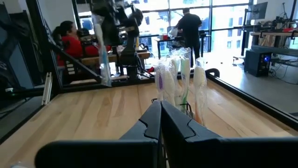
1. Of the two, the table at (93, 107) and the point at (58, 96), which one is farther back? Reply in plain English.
Of the table at (93, 107) and the point at (58, 96), the more remote from the camera is the point at (58, 96).
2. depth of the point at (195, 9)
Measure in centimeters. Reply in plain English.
Relative to the camera, the point at (195, 9) sits at a depth of 430.4 centimeters.
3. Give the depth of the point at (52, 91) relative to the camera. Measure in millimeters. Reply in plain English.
The point at (52, 91) lies at roughly 690 millimeters from the camera.
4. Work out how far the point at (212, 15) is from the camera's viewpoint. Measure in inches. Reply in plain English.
From the viewpoint of this photo, the point at (212, 15) is 170.5 inches away.
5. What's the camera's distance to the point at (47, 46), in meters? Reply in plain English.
The range from the camera to the point at (47, 46) is 0.641 meters.
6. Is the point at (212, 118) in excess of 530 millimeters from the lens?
no
